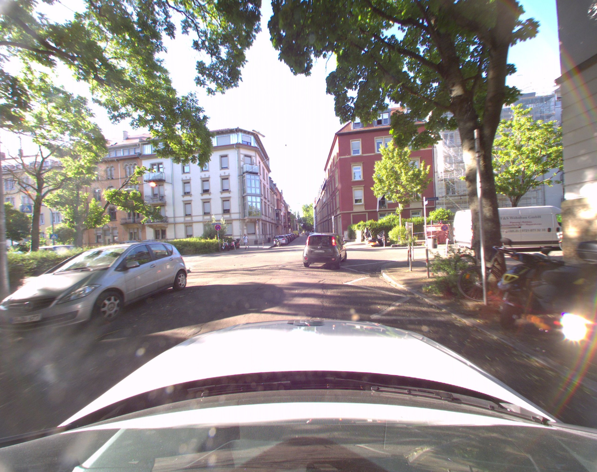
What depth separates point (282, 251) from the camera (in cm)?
1909

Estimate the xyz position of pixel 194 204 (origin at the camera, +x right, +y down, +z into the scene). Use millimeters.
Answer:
(-16549, -4606, 34084)

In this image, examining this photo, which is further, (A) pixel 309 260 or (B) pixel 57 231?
(B) pixel 57 231

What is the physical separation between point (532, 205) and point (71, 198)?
39911 mm

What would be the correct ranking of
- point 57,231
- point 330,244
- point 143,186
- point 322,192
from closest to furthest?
point 330,244, point 57,231, point 143,186, point 322,192

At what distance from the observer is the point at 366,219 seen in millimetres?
29835

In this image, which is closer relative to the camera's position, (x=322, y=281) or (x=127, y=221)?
(x=322, y=281)

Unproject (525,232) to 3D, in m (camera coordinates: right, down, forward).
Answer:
(11.88, -0.09, 11.93)

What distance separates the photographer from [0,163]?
5.92 m

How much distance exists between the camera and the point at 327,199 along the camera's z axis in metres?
47.4

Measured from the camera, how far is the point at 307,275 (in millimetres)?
7891

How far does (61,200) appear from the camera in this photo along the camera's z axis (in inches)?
928

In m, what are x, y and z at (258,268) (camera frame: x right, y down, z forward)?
(-2.02, 1.52, 10.28)

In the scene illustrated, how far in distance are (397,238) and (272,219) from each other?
32833 millimetres

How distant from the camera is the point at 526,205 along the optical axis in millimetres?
12182

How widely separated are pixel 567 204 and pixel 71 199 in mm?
37219

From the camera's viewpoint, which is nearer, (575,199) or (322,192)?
(575,199)

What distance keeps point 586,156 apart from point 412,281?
4.89 m

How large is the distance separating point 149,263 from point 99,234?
144ft

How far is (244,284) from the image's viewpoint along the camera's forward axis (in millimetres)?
6875

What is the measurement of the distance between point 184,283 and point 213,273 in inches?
113

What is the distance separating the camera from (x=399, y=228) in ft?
67.4

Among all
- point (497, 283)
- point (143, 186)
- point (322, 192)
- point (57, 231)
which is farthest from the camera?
point (322, 192)
